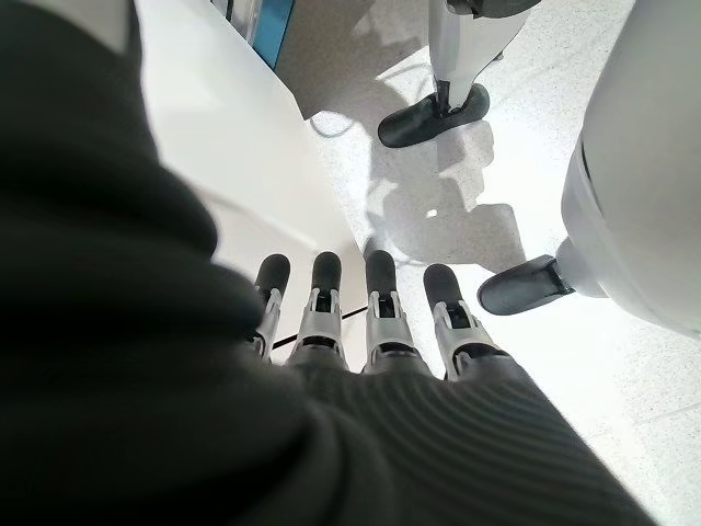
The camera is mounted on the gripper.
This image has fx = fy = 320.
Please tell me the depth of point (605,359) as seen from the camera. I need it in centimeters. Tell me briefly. Point (605,359) sits about 46.8 cm away.
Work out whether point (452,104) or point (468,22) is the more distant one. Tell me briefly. Point (452,104), it's more distant.
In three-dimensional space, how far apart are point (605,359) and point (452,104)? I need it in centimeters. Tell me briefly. roughly 43.5 cm
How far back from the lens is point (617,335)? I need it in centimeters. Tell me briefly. About 46.5 cm.
